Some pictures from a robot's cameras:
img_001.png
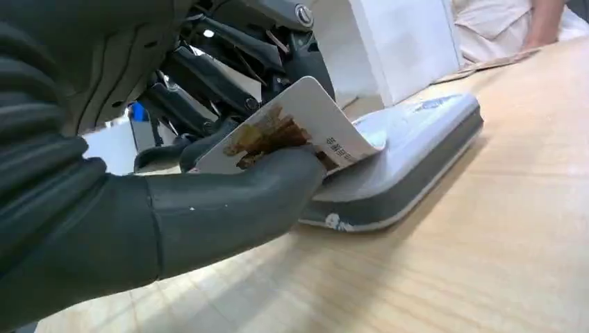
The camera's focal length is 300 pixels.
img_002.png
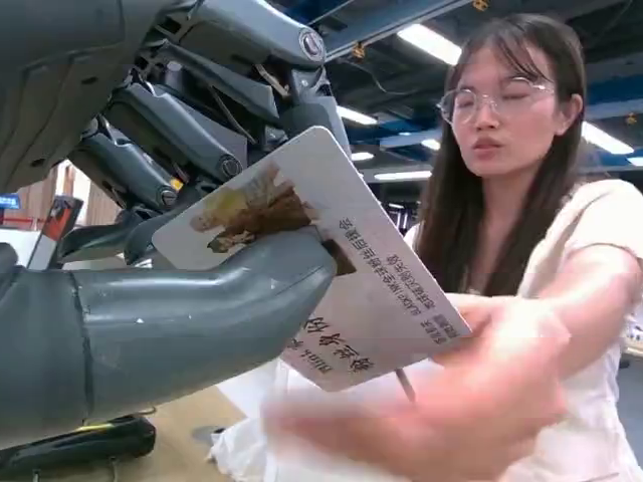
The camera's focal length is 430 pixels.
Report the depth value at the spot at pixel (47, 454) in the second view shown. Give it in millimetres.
468 millimetres.
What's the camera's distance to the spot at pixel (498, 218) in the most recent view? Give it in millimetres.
615 millimetres.
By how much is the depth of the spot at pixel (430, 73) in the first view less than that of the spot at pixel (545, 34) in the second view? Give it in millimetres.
109 millimetres.
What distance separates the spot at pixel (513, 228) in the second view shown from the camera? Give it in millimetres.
609 millimetres.
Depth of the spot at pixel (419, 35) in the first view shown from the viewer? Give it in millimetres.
424 millimetres.
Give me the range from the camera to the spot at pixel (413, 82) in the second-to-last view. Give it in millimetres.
416 millimetres.
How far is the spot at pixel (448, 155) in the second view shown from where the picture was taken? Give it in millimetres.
635 millimetres.
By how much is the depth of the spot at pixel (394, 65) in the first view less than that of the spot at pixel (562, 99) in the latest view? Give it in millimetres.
166 millimetres.
